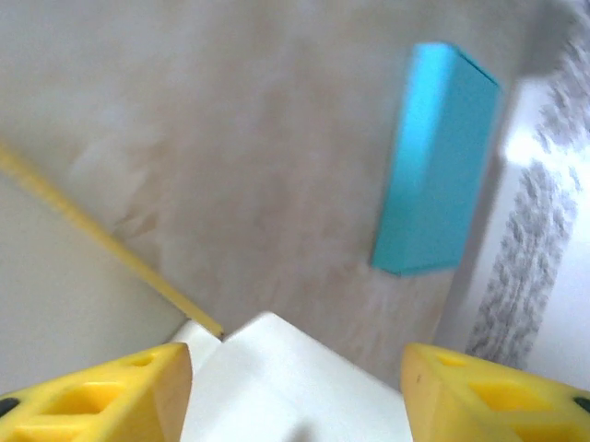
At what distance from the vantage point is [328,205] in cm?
27.7

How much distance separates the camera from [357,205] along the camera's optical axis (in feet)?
0.991

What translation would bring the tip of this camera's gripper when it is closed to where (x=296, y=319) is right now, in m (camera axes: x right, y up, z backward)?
(0.000, -0.039, -0.189)

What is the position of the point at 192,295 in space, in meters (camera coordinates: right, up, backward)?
(-0.060, -0.041, -0.212)

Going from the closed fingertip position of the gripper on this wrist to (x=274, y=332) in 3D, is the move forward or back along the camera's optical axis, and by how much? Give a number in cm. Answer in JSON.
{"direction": "forward", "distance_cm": 9.3}

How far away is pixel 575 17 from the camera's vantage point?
46.5cm

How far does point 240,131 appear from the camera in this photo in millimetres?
208

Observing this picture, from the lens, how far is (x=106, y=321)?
0.592ft

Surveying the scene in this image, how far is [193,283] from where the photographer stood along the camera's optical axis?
0.690 feet

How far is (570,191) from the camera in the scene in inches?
17.35

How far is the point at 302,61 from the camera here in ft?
0.747

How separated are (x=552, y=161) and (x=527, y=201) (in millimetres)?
57

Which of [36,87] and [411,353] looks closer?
[411,353]

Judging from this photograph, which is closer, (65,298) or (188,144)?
(65,298)

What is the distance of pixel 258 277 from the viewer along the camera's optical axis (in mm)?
244

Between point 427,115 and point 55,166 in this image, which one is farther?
point 427,115

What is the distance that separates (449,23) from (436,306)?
32.7 cm

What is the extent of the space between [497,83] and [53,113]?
1.272ft

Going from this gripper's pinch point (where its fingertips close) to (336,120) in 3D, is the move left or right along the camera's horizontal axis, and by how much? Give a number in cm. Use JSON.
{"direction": "right", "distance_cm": 2.9}

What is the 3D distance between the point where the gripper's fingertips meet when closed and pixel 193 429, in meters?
0.106

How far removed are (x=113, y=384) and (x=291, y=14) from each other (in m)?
0.215

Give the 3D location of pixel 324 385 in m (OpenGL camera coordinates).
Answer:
(0.013, -0.071, -0.159)

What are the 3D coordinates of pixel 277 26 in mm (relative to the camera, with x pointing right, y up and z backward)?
(-10, 115, -209)

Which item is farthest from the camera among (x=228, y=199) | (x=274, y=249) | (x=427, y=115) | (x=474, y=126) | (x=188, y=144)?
(x=474, y=126)

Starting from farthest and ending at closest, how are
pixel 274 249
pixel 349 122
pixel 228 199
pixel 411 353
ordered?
pixel 349 122
pixel 274 249
pixel 228 199
pixel 411 353

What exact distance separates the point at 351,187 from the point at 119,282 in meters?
0.182

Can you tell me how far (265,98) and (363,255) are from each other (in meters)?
0.171
